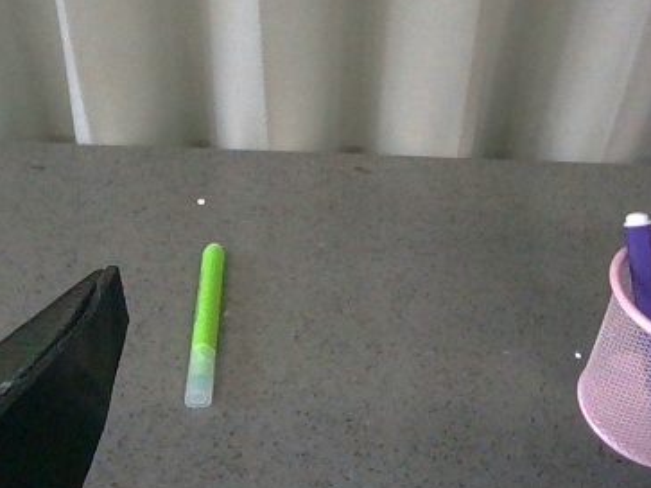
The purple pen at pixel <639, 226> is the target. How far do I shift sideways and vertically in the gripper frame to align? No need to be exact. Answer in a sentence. Move the gripper 15 cm to the right and 16 cm down.
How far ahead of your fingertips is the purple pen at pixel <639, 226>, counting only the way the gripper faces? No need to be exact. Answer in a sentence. I'd say 23 cm.
